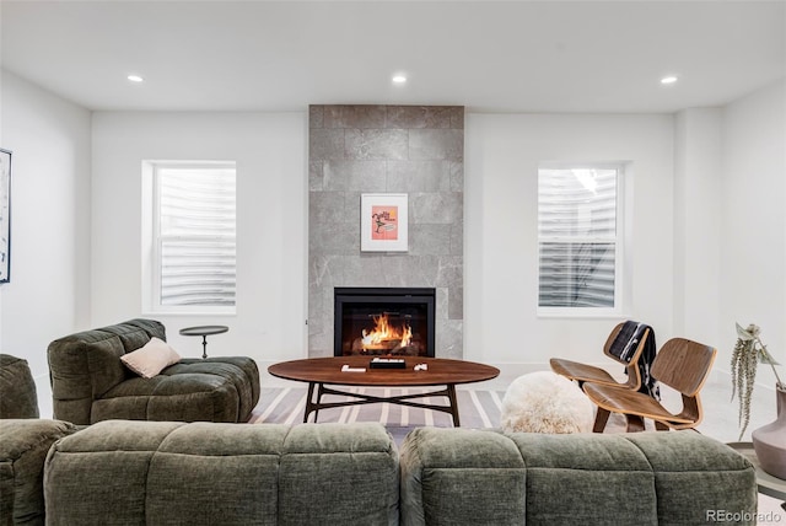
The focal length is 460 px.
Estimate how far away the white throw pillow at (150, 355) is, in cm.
293.4
